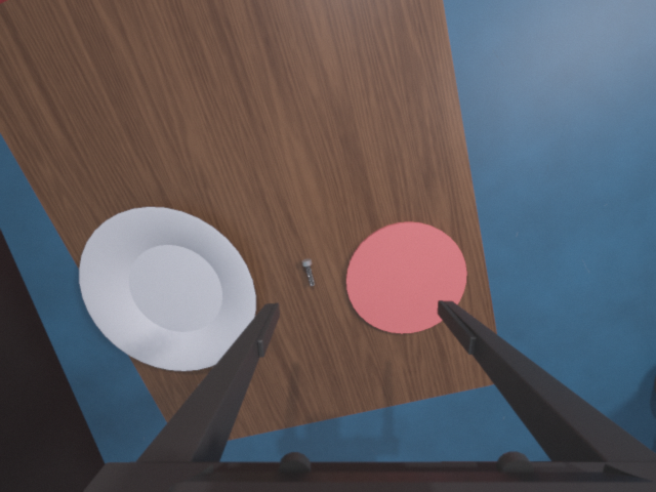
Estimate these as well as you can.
> distance the spot at (123, 362) and the plate at (166, 288)
Measure in cm.
9.6 centimeters
> The coaster at (405, 277) and the bolt at (309, 271): distance, in cm?
7.6 centimeters
> Which of the spot at (123, 362) and the bolt at (309, 271) is at the front, depth-wise?
The bolt at (309, 271)
> Depth of the plate at (166, 288) from the viewer, in cm?
21.7 centimeters
> What's the z-distance of the coaster at (405, 277) from the camera, in cm?
20.7 centimeters
> Looking at this photo, what's the depth of the spot at (286, 278), in cm?
21.6 centimeters
> Depth estimate for the spot at (591, 395), please. Measure in cm.
23.5 centimeters
> Give me the range from the camera to the spot at (274, 226). Measure in cm.
20.4 centimeters
